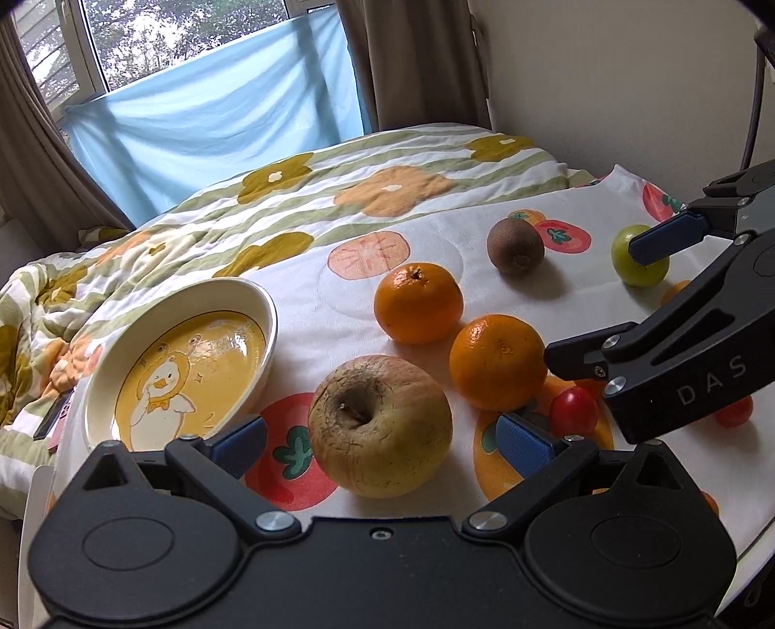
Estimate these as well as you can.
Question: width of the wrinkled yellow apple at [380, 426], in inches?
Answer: around 2.8 in

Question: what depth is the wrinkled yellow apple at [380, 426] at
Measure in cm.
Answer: around 16.0 cm

